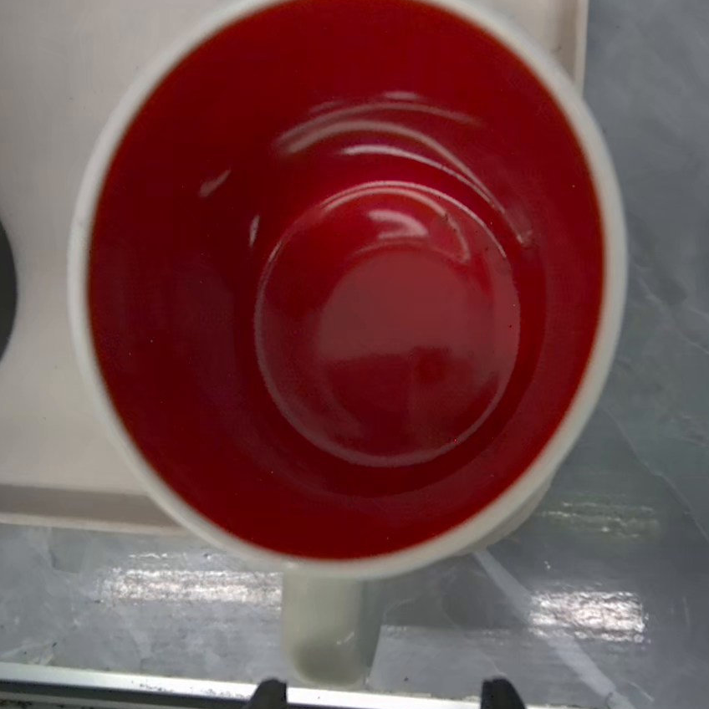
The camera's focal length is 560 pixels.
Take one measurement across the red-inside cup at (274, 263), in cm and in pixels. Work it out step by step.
True size ≈ 8.1 cm
Opposite edges: (74, 234), (619, 313)
Size in the image = √((619 - 74)² + (313 - 234)²) = 551 px
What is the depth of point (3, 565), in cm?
17.8
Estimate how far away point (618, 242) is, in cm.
7.9
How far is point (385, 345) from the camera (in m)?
0.15
